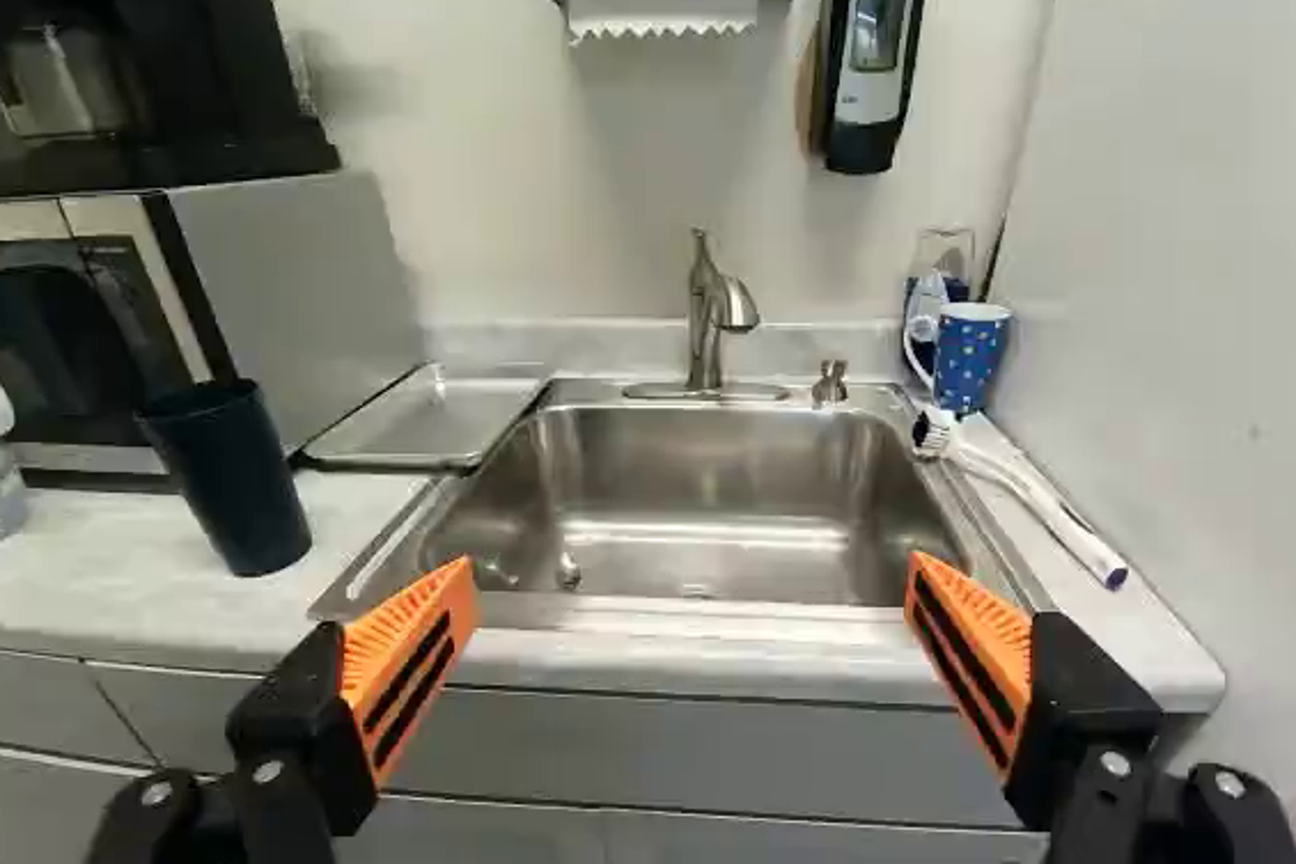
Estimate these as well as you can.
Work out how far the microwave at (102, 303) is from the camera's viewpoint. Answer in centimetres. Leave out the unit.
51.6

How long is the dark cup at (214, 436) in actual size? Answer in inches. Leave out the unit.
7.0

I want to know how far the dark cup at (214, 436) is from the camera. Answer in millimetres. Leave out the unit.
439

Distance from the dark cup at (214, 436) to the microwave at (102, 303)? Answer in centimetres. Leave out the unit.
23.7

